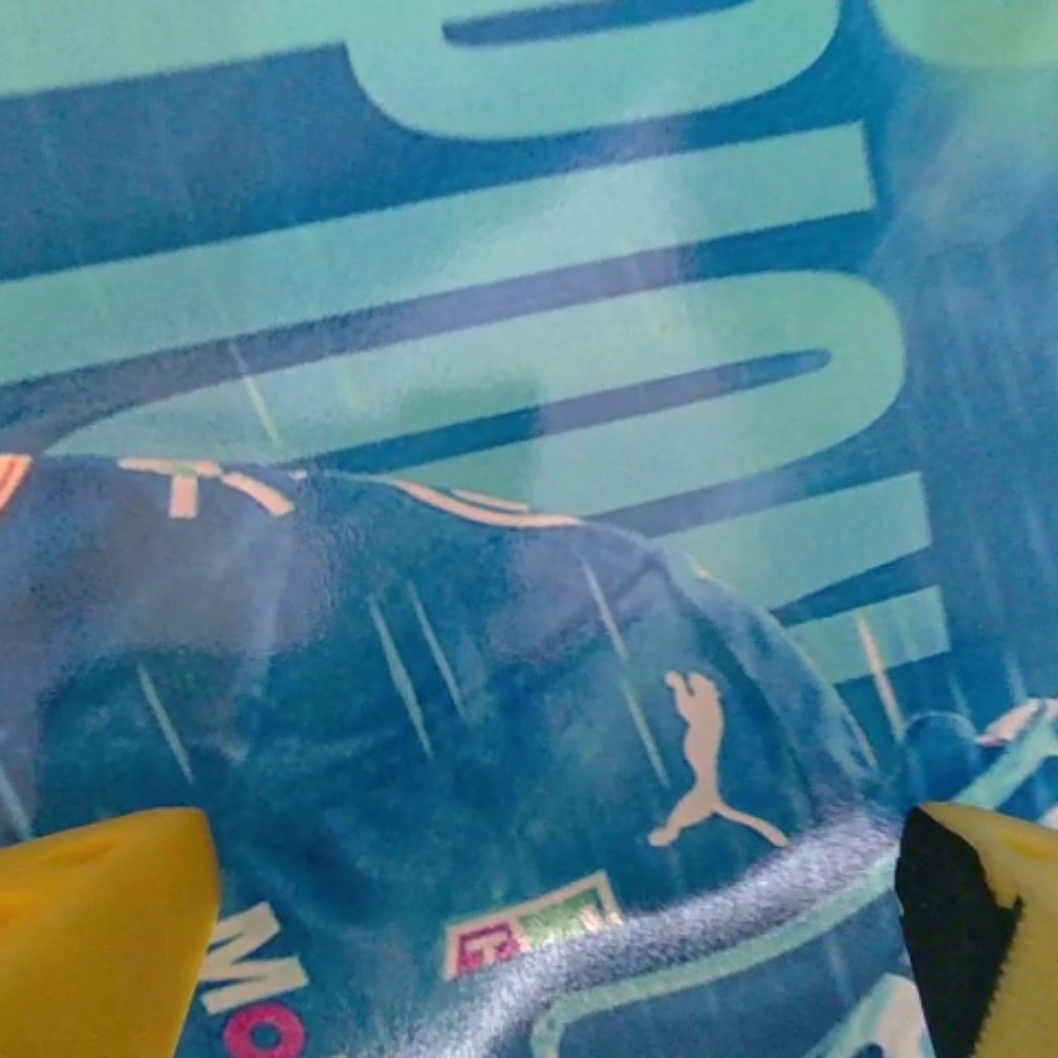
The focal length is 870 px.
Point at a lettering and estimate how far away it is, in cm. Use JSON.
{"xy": [258, 979], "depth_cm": 10.1}
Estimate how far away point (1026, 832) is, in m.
0.082
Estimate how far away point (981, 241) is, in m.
0.108
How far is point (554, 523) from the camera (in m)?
0.103
